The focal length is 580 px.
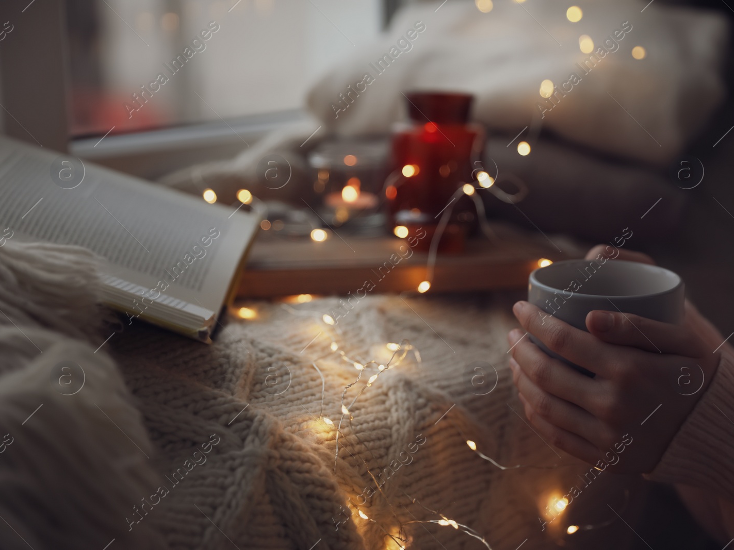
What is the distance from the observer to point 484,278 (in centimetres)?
68

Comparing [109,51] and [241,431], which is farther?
[109,51]

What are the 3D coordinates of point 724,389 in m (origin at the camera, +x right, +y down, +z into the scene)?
(0.28, 0.09, 0.44)

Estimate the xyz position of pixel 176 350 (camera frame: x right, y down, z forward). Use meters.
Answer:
(-0.15, 0.06, 0.47)

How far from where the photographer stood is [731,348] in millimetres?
580

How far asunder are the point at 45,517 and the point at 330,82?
0.86 m

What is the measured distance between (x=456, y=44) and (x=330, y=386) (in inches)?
29.5

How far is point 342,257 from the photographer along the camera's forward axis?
69 centimetres

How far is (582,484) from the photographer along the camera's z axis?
21.9 inches

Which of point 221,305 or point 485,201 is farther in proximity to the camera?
point 485,201

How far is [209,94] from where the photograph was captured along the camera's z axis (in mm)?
1198

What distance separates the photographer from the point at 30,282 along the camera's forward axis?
399 mm

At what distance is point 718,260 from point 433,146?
453mm

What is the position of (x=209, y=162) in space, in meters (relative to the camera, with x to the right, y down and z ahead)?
(-0.30, -0.22, 1.12)

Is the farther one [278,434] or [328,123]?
[328,123]

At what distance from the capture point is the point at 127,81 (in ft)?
3.53

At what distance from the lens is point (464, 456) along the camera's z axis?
50 cm

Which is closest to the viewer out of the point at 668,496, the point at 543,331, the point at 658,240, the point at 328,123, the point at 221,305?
the point at 543,331

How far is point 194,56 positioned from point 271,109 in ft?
0.75

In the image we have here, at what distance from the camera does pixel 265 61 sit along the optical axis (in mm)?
1271

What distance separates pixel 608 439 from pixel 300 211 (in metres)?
0.59

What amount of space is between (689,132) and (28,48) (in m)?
0.89

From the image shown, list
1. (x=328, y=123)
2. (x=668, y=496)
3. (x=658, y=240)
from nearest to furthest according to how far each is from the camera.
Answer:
(x=668, y=496), (x=658, y=240), (x=328, y=123)
